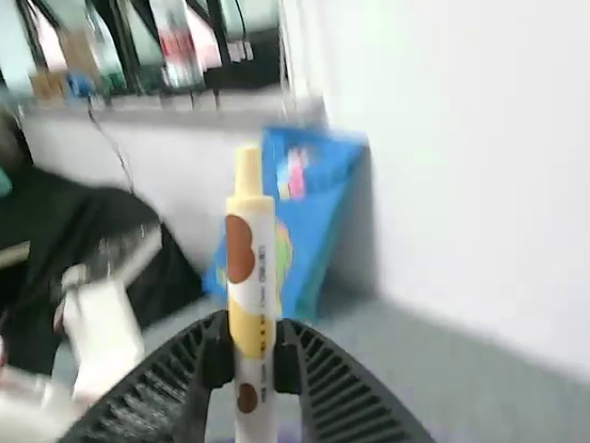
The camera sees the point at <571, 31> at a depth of 40cm.
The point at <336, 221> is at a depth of 61cm.
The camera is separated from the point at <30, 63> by 190cm.
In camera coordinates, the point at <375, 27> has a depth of 55cm.
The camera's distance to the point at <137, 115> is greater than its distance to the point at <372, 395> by 96cm.
